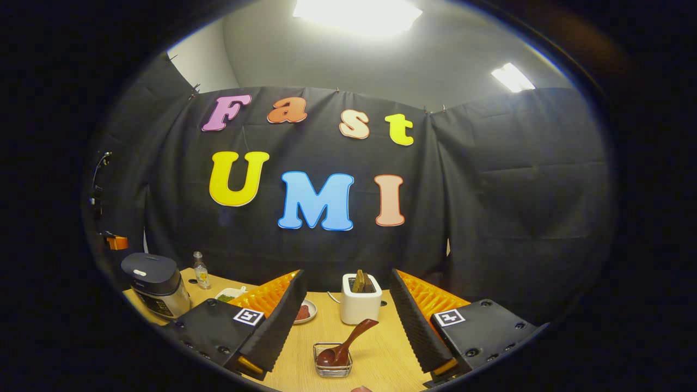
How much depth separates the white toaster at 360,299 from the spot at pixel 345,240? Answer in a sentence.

The spot at pixel 345,240 is farther from the camera than the white toaster at 360,299 by 425 mm.

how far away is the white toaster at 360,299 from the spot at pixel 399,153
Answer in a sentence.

The real-world distance between the spot at pixel 399,153 and the white toaster at 360,299 is approximately 955 mm.

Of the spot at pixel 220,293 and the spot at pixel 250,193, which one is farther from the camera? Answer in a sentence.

Of the spot at pixel 250,193 and the spot at pixel 220,293, the one farther from the camera is the spot at pixel 250,193.

